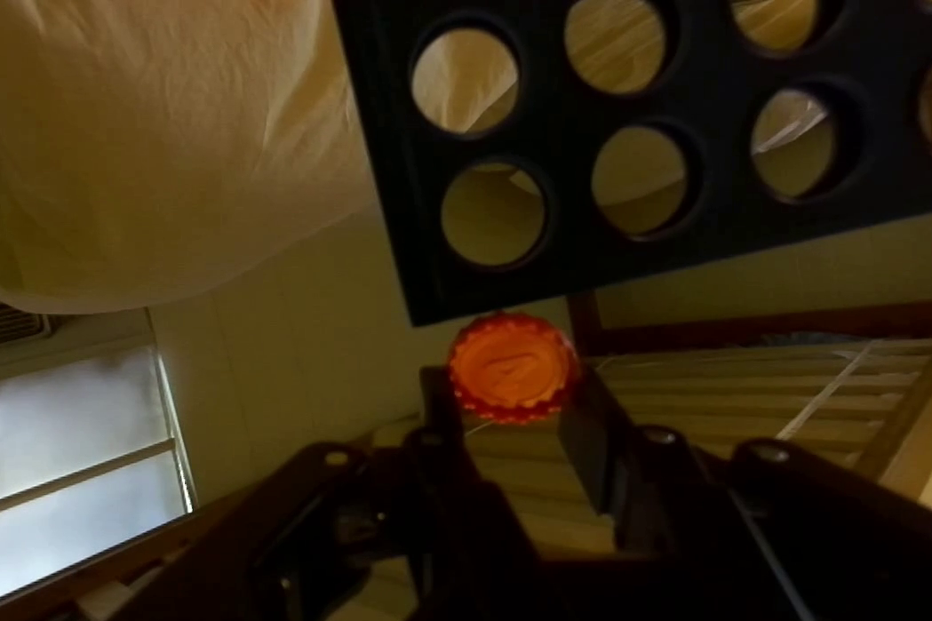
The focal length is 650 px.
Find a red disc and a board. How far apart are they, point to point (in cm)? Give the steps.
Red disc: pixel (513, 369), depth ≈ 15.6 cm
Board: pixel (568, 201), depth ≈ 14.7 cm
Difference across the image ≈ 4.0 cm
Depth difference = 15.6 - 14.7 = 0.9 cm
Distance = sqrt(difference across the image^2 + depth difference^2) = sqrt(4.0^2 + 0.9^2) = 4.1 cm
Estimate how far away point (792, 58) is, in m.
0.138
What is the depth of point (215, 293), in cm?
137.2
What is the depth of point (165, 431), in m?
1.285
